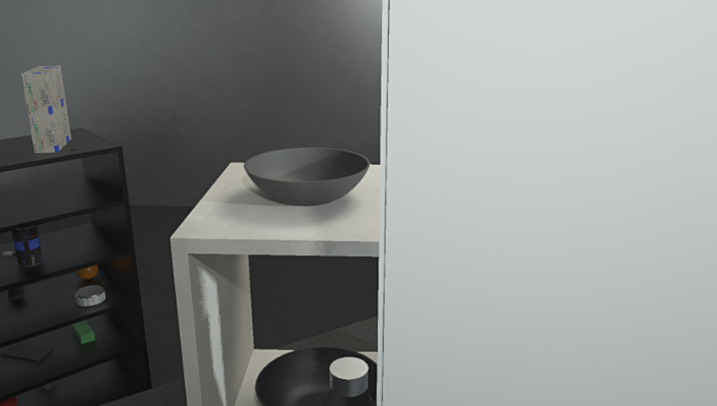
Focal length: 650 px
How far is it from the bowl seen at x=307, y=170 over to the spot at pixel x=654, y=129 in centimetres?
about 63.5 centimetres
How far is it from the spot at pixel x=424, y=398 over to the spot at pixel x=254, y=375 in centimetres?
about 72.0 centimetres
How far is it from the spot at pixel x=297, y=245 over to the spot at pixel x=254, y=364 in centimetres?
about 41.2 centimetres
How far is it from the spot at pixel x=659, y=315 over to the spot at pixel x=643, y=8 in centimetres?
about 13.2 centimetres
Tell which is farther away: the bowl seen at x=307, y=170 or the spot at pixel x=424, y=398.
the bowl seen at x=307, y=170
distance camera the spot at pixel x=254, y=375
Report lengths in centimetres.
about 99.7 centimetres
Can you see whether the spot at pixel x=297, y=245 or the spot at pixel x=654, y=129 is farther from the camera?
the spot at pixel x=297, y=245
